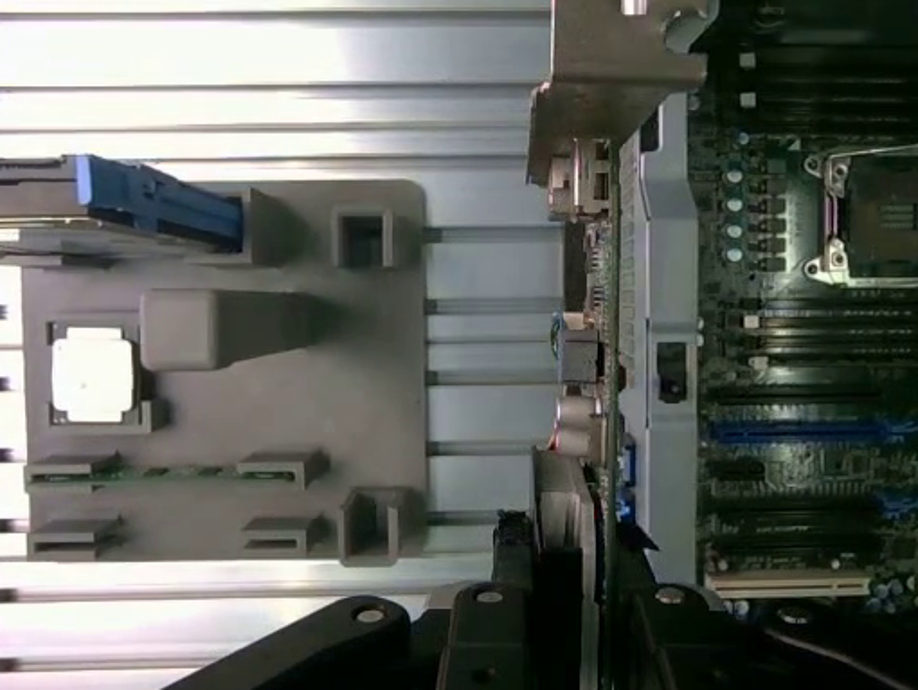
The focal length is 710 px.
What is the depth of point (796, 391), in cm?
38.1
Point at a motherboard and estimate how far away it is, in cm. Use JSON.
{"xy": [902, 204], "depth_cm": 37.8}
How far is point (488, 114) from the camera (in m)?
0.392
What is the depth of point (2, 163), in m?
0.235
